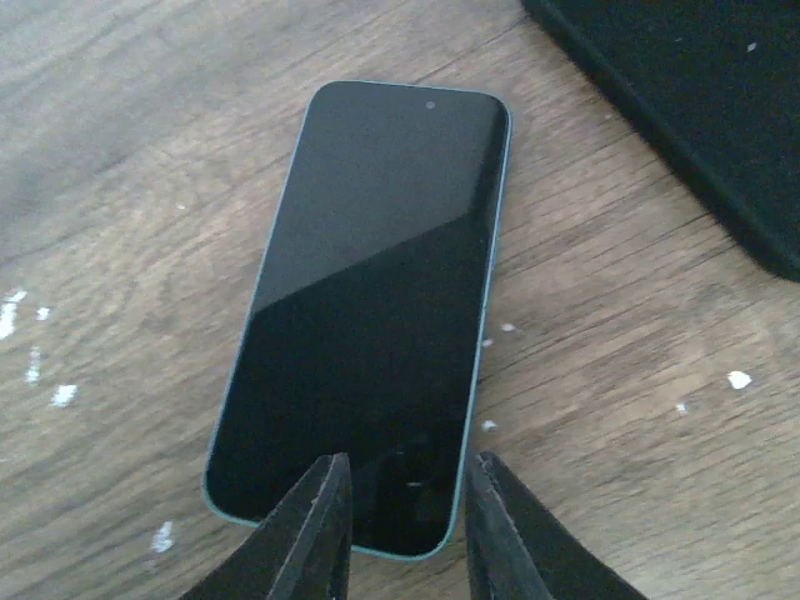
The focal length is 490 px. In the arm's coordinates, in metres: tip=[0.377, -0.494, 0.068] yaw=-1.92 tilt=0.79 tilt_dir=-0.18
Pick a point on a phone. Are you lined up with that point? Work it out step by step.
Phone: at (356, 361)
Spot straight below the gripper: (435, 482)
Gap right in the image: about -0.022 m
Gap up in the image: about 0.035 m
Image right, in the arm's axes = (cos(yaw), sin(yaw)) = (cos(-1.92), sin(-1.92)) = (-0.342, -0.940)
Image up, in the arm's axes = (-sin(yaw), cos(yaw)) = (0.940, -0.342)
Move = gap right * image right + gap up * image up = -0.022 * (-0.342, -0.940) + 0.035 * (0.940, -0.342) = (0.040, 0.009) m
Goal = tip + move = (0.377, -0.494) + (0.040, 0.009) = (0.417, -0.485) m
Length of the move = sqrt(0.040^2 + 0.009^2) = 0.041 m
Lined up (within 0.02 m)? 0.041 >= 0.02, so no
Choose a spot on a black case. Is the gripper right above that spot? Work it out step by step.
Black case: at (709, 96)
Spot straight below the gripper: (435, 482)
Gap right in the image: about 0.093 m
Gap up in the image: about 0.116 m
Image right, in the arm's axes = (cos(yaw), sin(yaw)) = (cos(-1.92), sin(-1.92)) = (-0.342, -0.940)
Image up, in the arm's axes = (-sin(yaw), cos(yaw)) = (0.940, -0.342)
Move = gap right * image right + gap up * image up = 0.093 * (-0.342, -0.940) + 0.116 * (0.940, -0.342) = (0.077, -0.127) m
Goal = tip + move = (0.377, -0.494) + (0.077, -0.127) = (0.454, -0.621) m
Length of the move = sqrt(0.077^2 + (-0.127)^2) = 0.149 m
Lined up (within 0.02 m)? 0.149 >= 0.02, so no
